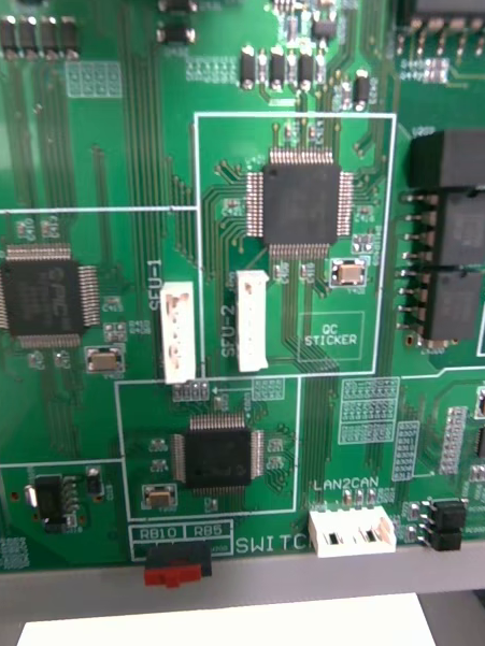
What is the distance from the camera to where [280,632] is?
0.248 m

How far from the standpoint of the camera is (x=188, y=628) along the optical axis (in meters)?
0.244

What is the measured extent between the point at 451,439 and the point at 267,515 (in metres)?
0.032

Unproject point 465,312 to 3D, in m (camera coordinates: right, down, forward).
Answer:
(0.030, -0.001, 0.057)

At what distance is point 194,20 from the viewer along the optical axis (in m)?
0.048

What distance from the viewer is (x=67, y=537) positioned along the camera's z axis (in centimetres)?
6.6

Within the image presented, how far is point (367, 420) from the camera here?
0.213 feet

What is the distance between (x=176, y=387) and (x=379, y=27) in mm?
52

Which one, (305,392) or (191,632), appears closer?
(305,392)

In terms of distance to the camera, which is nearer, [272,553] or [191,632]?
[272,553]

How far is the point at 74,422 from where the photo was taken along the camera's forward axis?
0.060 meters

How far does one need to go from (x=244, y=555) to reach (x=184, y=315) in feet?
0.141

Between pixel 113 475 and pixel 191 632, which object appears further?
pixel 191 632

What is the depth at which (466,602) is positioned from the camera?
0.076 m

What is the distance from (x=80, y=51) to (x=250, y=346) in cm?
4.1

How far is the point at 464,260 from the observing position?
55mm

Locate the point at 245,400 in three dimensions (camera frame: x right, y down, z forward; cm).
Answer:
(0.0, 1.1, 6.2)

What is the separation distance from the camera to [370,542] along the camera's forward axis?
0.221 ft

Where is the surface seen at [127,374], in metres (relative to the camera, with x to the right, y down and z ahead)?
(-0.016, 0.007, 0.059)

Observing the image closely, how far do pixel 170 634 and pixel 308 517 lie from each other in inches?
9.39

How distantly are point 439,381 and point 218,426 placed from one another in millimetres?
34
